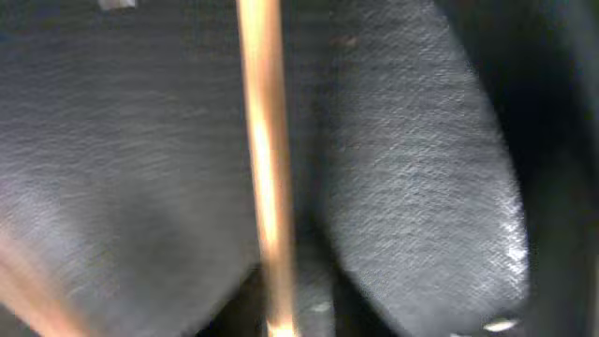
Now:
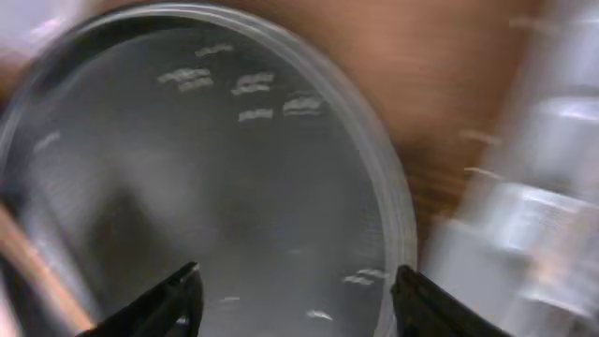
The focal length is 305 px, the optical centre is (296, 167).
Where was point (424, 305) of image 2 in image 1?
on the gripper
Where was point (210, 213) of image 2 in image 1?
[105, 270]
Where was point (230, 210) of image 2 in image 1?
[144, 256]
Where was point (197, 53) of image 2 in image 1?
out of view
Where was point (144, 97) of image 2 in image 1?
out of view
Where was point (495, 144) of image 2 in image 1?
out of view
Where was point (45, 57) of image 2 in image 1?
out of view
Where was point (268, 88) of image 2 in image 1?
out of view
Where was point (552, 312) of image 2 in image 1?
out of view
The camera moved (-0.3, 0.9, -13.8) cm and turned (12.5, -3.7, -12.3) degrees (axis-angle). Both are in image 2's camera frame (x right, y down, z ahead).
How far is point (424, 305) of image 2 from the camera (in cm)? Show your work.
In image 1: it moves with the camera, so can't triangulate
Depth ≈ 7.2 cm
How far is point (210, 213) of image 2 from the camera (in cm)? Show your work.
In image 1: (105, 270)
Lens distortion: small
Without the rotation = (105, 270) rotated by (-12.5, 3.7, 12.3) degrees = (91, 299)
Shift in x = 91 - 210 = -119 px
Pixels from centre = 91 - 296 = -205 px
Depth = (focal length · move right - pixels from centre · move ahead) / shift = (305 · (-0.3) - (-205) · (-13.8)) / (-119) = (-91.5 - 2829) / (-119) = -2920.5 / (-119) = 24.5 cm
